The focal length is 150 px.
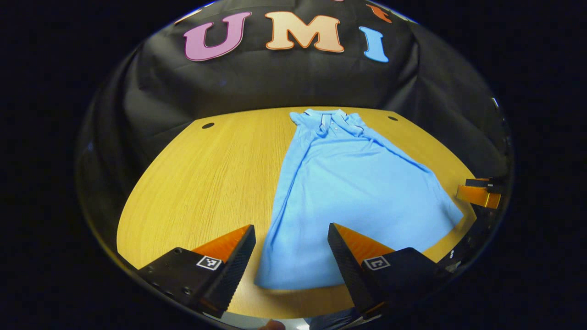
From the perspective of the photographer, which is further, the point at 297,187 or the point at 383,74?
the point at 383,74

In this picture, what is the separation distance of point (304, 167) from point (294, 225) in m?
0.130

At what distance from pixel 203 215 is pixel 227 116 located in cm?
51.4

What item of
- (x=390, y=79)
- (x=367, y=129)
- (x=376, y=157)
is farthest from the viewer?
(x=390, y=79)

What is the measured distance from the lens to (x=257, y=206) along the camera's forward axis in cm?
21.5

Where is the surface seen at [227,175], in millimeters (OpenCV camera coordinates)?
(-130, 18, 270)

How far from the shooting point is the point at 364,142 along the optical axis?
0.350 m

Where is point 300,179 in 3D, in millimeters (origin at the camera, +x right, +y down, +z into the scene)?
(12, 24, 257)

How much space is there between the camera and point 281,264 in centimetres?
14.4

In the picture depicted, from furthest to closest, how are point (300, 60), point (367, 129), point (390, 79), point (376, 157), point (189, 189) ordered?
point (390, 79) → point (300, 60) → point (367, 129) → point (376, 157) → point (189, 189)

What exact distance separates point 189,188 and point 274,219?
189 millimetres

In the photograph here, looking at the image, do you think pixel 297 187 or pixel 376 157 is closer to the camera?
pixel 297 187

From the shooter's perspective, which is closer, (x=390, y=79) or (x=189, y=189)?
(x=189, y=189)

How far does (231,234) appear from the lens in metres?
0.116

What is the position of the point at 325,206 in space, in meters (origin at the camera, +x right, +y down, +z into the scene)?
(0.050, 0.068, 0.213)

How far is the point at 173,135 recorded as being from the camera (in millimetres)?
538

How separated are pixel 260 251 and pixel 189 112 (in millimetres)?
719

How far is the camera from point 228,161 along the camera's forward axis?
0.305 meters

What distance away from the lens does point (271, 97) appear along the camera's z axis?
0.569 m

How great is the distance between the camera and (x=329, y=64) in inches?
18.48

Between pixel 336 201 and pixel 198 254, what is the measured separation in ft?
0.662

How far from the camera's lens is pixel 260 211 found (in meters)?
0.207

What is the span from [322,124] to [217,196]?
309 millimetres
